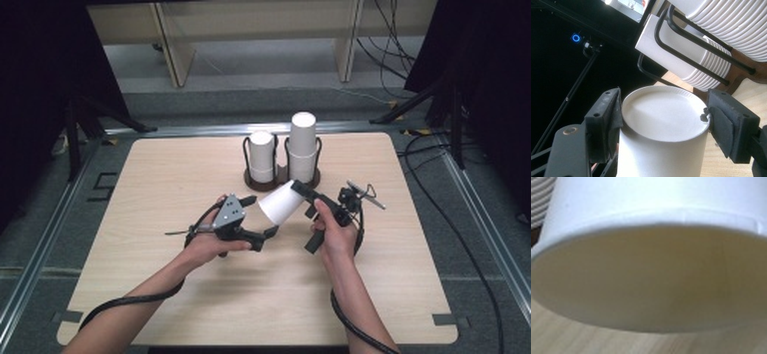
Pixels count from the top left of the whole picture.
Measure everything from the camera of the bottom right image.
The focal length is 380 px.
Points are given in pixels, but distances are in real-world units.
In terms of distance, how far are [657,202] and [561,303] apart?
4.4cm

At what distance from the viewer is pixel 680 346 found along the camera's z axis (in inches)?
7.36

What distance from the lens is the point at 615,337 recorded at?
0.631 ft

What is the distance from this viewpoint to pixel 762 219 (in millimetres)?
78

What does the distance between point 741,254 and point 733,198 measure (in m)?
0.014

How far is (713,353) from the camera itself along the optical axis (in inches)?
7.23

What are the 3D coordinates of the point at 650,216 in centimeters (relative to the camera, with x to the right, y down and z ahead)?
(0.0, -0.9, 7.1)

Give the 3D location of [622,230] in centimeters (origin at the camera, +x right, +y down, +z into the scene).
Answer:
(-0.5, -0.7, 7.3)

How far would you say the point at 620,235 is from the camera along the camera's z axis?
0.265 ft

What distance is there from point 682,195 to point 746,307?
1.71 inches

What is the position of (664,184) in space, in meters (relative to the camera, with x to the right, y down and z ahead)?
(0.003, -0.016, 0.076)

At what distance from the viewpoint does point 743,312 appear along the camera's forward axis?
107 millimetres

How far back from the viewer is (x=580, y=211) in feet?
0.257

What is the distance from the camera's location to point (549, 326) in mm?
198

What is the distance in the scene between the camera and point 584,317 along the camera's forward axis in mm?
110
